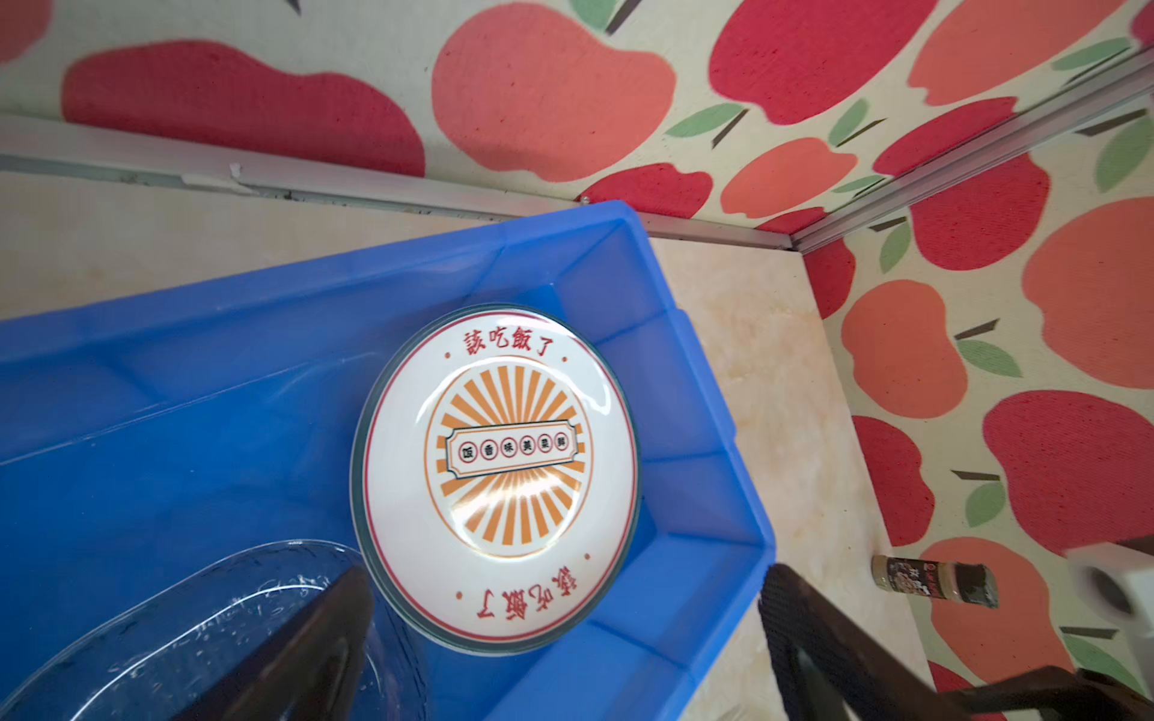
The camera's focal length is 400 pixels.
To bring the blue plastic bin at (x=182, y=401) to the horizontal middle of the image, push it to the right.
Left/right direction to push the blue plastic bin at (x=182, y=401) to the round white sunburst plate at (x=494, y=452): right.
